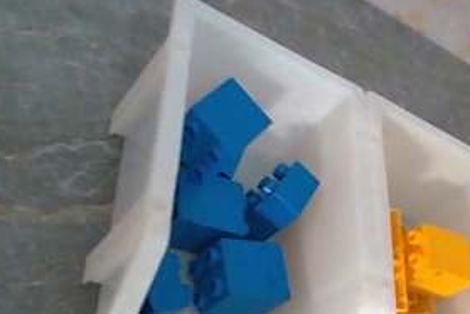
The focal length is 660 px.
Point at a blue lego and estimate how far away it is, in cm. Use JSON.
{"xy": [240, 277], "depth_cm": 33.3}
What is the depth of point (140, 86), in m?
0.333
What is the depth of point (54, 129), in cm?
34.3
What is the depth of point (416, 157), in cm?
42.1
